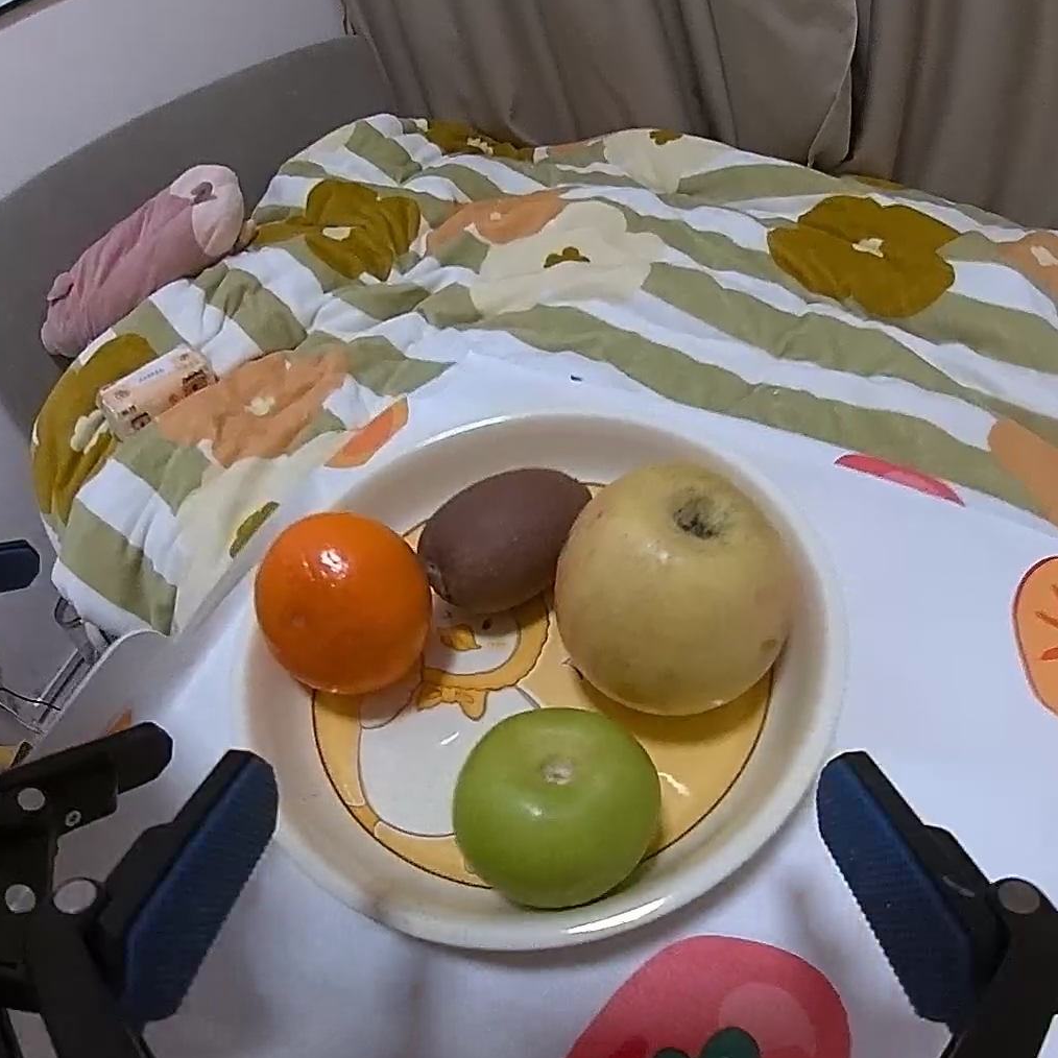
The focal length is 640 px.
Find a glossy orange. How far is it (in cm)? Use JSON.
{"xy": [343, 602], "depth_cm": 18.6}
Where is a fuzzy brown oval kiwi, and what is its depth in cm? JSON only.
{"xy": [510, 539], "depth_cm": 20.9}
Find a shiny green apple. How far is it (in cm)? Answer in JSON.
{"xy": [557, 808], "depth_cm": 13.9}
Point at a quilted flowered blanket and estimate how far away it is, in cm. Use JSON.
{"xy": [750, 302], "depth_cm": 64.9}
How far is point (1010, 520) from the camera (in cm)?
22.4
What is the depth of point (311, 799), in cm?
18.3
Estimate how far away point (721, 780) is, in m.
0.177
